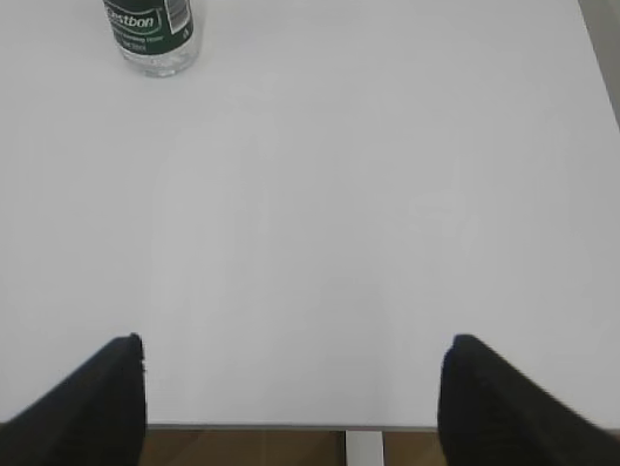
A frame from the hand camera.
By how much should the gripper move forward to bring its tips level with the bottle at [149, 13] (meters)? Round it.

0.34 meters in the pointing direction.

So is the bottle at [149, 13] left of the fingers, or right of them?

Left.

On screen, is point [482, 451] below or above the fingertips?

Point [482, 451] appears below the fingertips in the picture.

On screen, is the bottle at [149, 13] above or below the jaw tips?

In the frame, the bottle at [149, 13] is above the jaw tips.

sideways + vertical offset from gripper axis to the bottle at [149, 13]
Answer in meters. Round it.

The gripper should go 0.09 meters to the left and 0.05 meters up.

